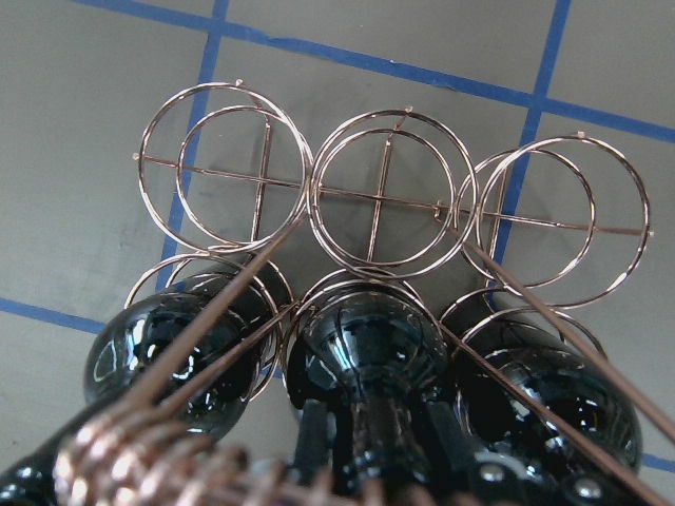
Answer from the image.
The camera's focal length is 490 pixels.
1. Can you see the bottle? Answer yes or no.
Yes
2. Depth to point <355, 118>, please. [centimeters]
34.4
